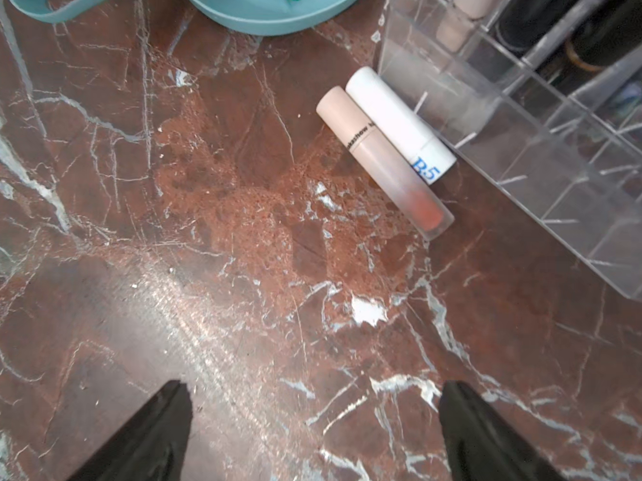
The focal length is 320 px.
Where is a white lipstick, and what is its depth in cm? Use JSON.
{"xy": [399, 124], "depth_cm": 17.0}
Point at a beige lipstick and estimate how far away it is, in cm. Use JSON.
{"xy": [383, 159], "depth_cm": 16.9}
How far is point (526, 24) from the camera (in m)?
0.130
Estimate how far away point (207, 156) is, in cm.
19.8
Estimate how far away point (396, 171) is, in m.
0.169
